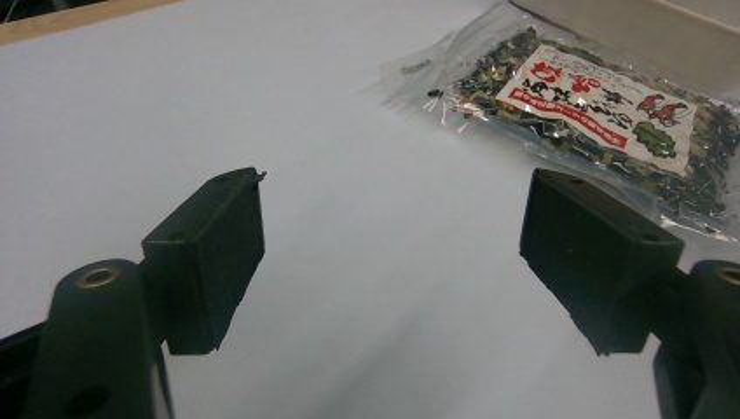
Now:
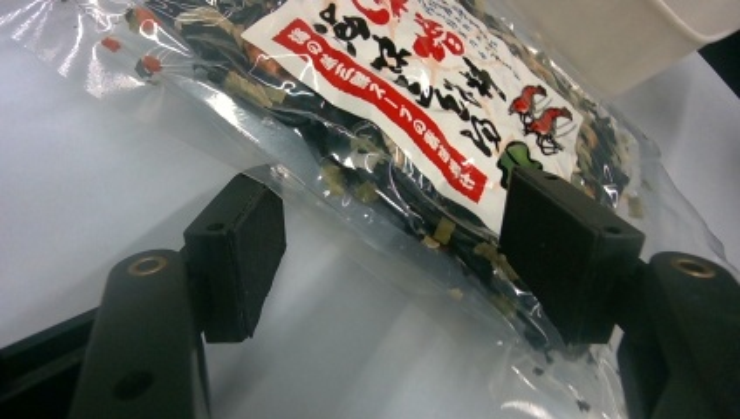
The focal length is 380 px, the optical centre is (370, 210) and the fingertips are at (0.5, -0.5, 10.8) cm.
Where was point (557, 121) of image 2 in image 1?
[676, 110]
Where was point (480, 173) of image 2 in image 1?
[622, 137]
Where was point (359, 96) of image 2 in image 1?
[552, 111]
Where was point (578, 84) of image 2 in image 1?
[692, 89]
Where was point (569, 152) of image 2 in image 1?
[687, 124]
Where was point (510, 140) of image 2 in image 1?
[638, 121]
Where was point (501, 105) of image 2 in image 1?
[630, 106]
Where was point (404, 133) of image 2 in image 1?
[577, 122]
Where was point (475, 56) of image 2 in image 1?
[608, 86]
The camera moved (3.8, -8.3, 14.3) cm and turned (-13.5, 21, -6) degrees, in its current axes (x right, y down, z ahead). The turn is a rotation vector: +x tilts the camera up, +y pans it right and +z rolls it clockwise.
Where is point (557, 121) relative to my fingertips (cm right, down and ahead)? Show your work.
Match in image 1: (676, 110)
Lens distortion: small
With the camera's turn undone = (676, 110) rotated by (13.5, -21, 6) degrees = (517, 60)
Shift in y = 60 − 121 = -61 px
Pixels from centre = 60 − 210 = -150 px
Depth = (focal length × move down − pixels from centre × move ahead) ÷ shift = (380 × (-8.3) − (-150) × 14.3) ÷ (-61) = (-3154 − (-2145)) ÷ (-61) = -1009 ÷ (-61) = 16.5 cm
Right of the camera = (x − centre x) × depth ÷ focal length = (557 − 370) × 16.5 ÷ 380 = 8.1 cm
Down from the camera = (y − centre y) × depth ÷ focal length = (121 − 210) × 16.5 ÷ 380 = -3.9 cm
From the fingertips = (right, down, depth) − fingertips = (8.1, -3.9, 16.5) − (0.5, -0.5, 10.8) = (7.6, -3.4, 5.7) cm
Between the fingers? no
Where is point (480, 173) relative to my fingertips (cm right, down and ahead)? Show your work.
Match in image 1: (622, 137)
Lens distortion: small
With the camera's turn undone = (622, 137) rotated by (13.5, -21, 6) degrees = (473, 75)
Shift in y = 75 − 173 = -98 px
Pixels from centre = 75 − 210 = -135 px
Depth = (focal length × move down − pixels from centre × move ahead) ÷ shift = (380 × (-8.3) − (-135) × 14.3) ÷ (-98) = (-3154 − (-1930.5)) ÷ (-98) = -1223.5 ÷ (-98) = 12.5 cm
Right of the camera = (x − centre x) × depth ÷ focal length = (480 − 370) × 12.5 ÷ 380 = 3.6 cm
Down from the camera = (y − centre y) × depth ÷ focal length = (173 − 210) × 12.5 ÷ 380 = -1.2 cm
From the fingertips = (right, down, depth) − fingertips = (3.6, -1.2, 12.5) − (0.5, -0.5, 10.8) = (3.1, -0.7, 1.7) cm
Between the fingers? no
